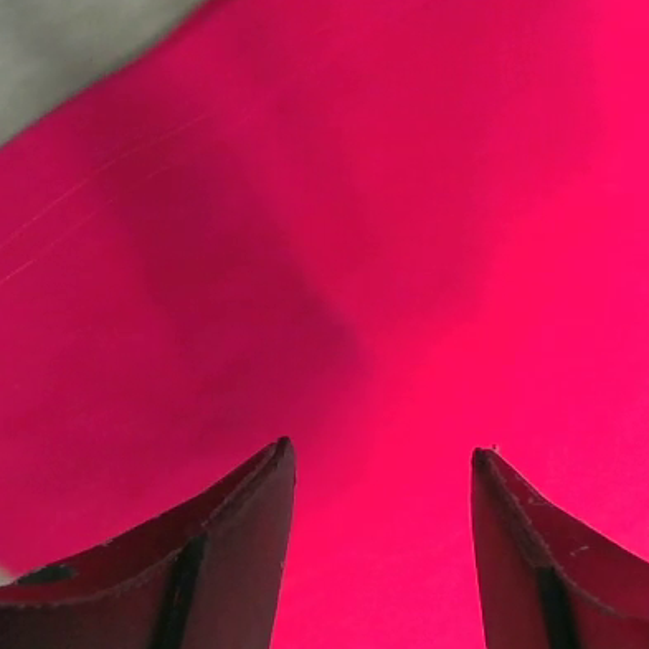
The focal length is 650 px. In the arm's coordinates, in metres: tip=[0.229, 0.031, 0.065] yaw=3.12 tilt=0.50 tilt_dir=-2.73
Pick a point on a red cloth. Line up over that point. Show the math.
Red cloth: pixel (595, 230)
Going straight down, the gripper lands at: (302, 330)
Gap right in the picture ≈ 0.102 m
Gap up in the picture ≈ 0.012 m
Picture right, in the arm's axes = (cos(yaw), sin(yaw)) = (cos(3.12), sin(3.12)) = (-1.000, 0.022)
Picture up, in the arm's axes = (-sin(yaw), cos(yaw)) = (-0.022, -1.000)
Move = gap right × picture right + gap up × picture up = 0.102 × (-1.000, 0.022) + 0.012 × (-0.022, -1.000) = (-0.102, -0.010) m
Target = tip + move = (0.229, 0.031) + (-0.102, -0.010) = (0.127, 0.021) m
Distance to move = √((-0.102)² + (-0.010)²) = 0.102 m
Already lined up (within 0.02 m)? 0.102 ≥ 0.02, so no
